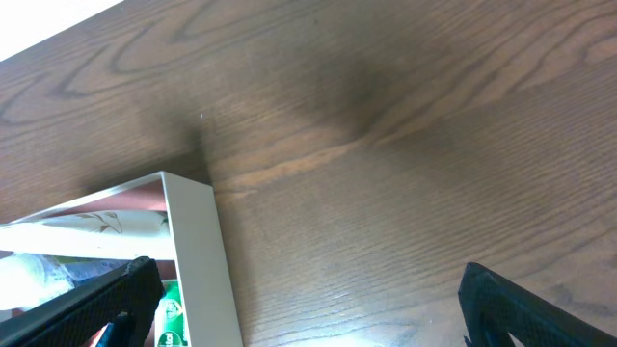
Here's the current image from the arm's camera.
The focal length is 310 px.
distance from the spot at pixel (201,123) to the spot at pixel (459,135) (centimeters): 29.9
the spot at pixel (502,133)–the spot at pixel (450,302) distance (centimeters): 17.5
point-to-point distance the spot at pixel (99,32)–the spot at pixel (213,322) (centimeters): 44.9
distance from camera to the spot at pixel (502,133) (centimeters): 31.4
